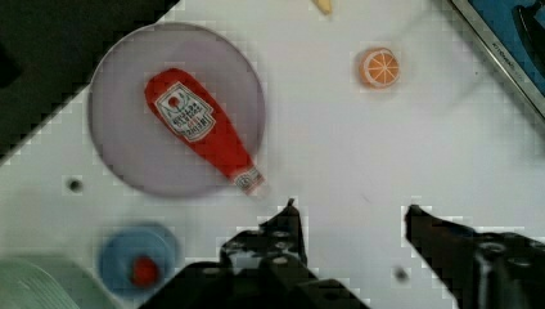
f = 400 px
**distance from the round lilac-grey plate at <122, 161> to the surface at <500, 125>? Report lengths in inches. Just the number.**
21.4

